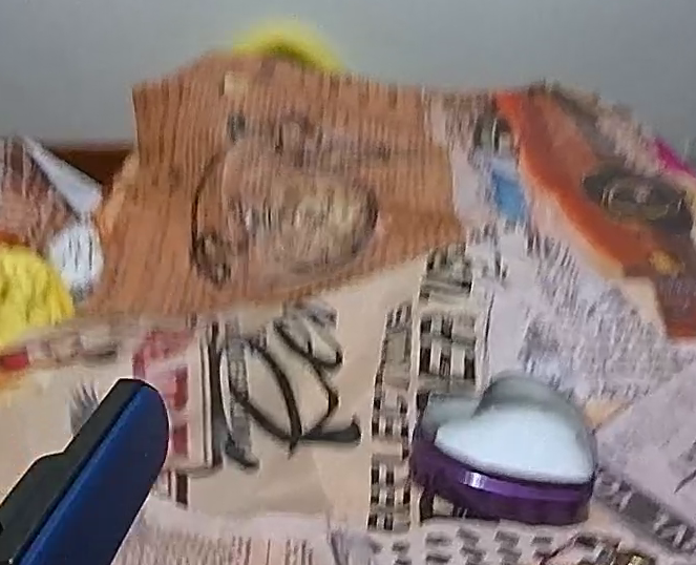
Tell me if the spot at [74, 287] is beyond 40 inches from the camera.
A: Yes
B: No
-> B
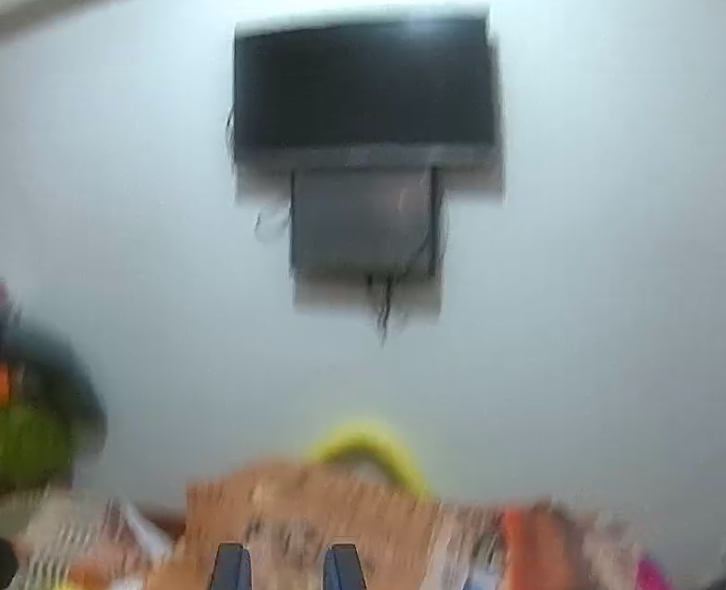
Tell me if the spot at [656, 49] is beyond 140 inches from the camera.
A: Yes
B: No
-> B
